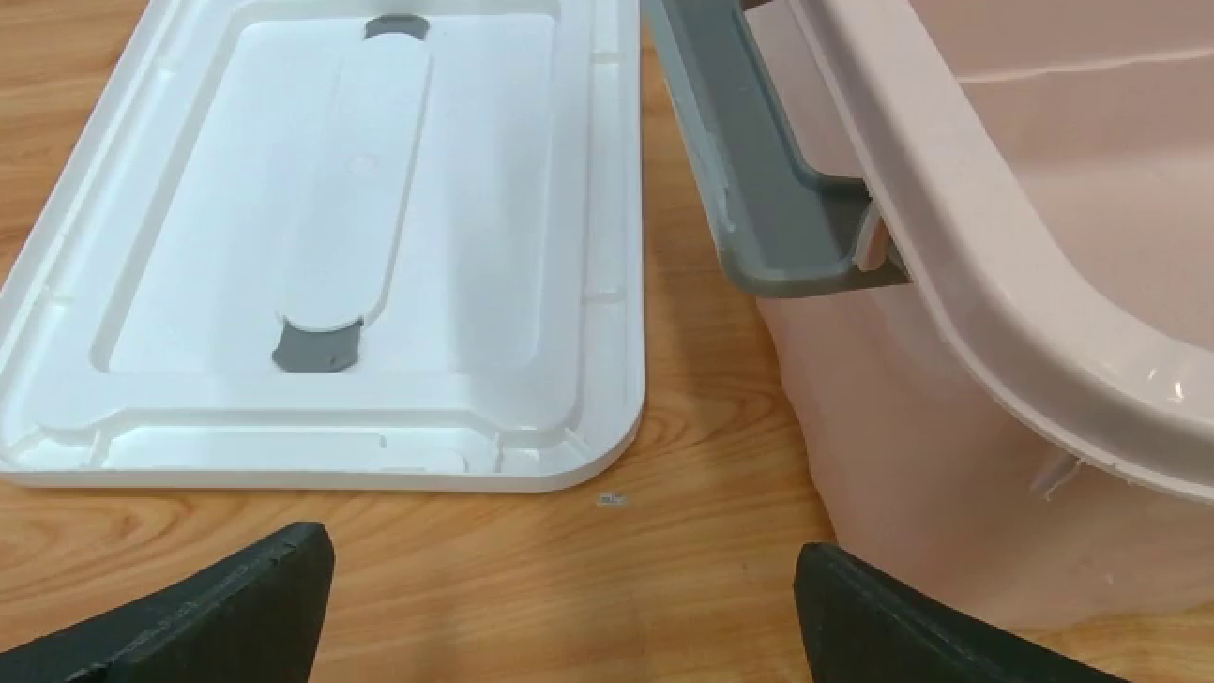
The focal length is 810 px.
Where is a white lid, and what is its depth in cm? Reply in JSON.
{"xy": [316, 303], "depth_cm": 28.5}
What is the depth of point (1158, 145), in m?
0.29
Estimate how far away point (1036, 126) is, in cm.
28.1
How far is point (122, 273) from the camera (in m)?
0.29
